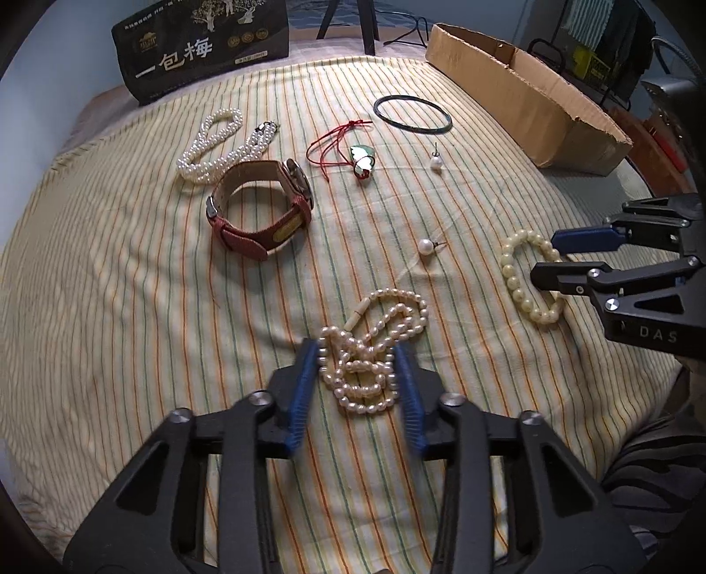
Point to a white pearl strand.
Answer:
(208, 146)

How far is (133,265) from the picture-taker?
0.13 m

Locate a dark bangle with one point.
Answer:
[412, 114]

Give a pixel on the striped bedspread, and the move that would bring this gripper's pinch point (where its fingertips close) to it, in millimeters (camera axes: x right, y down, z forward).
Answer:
[132,309], offset (-127, -17, -13)

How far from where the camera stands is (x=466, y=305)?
0.13 meters

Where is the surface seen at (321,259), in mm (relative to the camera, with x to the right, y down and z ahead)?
(-17, -10, 139)

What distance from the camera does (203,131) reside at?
7.16 inches

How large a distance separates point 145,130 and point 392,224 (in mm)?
274

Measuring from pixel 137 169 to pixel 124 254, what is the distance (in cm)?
9.1

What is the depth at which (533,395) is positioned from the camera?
11.1 centimetres

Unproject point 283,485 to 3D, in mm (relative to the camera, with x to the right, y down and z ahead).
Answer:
(-31, 92, 92)

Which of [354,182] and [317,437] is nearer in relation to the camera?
[317,437]

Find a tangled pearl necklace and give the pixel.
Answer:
(370, 358)

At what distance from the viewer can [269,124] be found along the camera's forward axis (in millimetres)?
184

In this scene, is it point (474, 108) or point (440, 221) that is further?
point (474, 108)

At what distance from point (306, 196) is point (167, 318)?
9.9 cm

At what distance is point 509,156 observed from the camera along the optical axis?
19.0 cm

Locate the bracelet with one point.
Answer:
(512, 274)

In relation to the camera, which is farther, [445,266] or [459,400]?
[445,266]

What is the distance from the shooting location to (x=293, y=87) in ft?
0.73

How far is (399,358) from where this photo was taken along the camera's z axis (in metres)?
0.11

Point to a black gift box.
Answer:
(198, 48)
